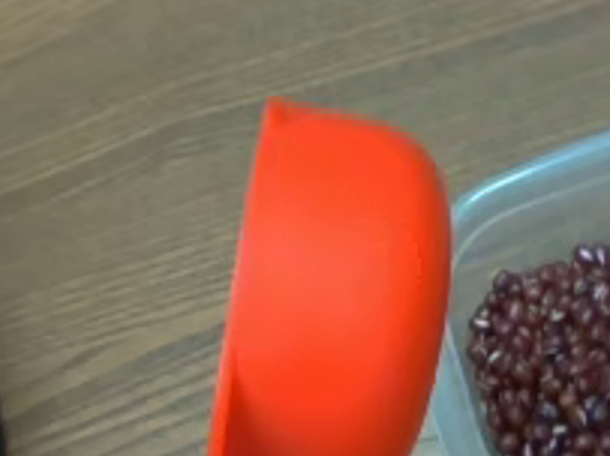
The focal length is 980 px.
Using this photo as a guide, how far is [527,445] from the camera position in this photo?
287 mm

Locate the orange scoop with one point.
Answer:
(332, 301)

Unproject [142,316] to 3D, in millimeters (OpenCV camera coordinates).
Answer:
(-68, 38, 405)

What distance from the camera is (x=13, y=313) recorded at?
42.5 cm

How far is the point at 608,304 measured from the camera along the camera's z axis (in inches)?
12.12

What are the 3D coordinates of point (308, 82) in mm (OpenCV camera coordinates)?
(0, -63, 441)

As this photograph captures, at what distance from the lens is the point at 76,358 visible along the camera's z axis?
0.40 metres

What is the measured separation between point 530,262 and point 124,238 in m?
0.18

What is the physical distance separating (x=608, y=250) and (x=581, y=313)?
0.03 metres

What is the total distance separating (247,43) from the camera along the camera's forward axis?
0.46m

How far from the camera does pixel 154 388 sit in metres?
0.39

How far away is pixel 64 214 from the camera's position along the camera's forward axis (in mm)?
445

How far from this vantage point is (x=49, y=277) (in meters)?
0.43
